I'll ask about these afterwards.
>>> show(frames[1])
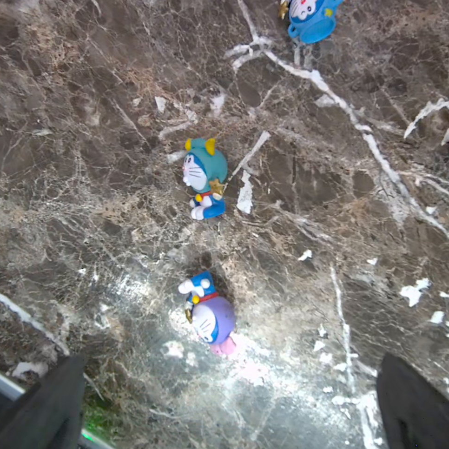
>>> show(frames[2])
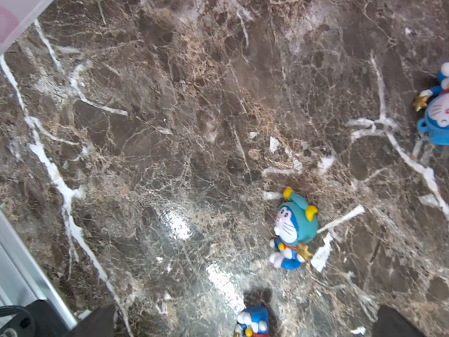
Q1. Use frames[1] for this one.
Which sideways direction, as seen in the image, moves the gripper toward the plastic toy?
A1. right

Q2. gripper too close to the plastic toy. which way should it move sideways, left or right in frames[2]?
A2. left

